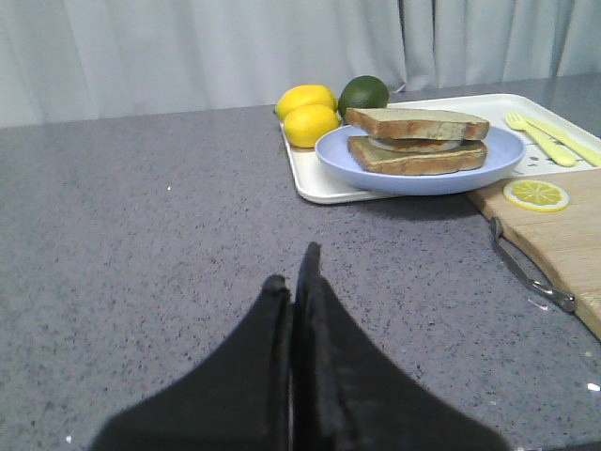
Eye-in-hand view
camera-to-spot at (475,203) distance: 47 cm.
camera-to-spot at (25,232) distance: 47 cm.
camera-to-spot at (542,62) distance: 83 cm.
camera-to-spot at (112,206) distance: 51 cm.
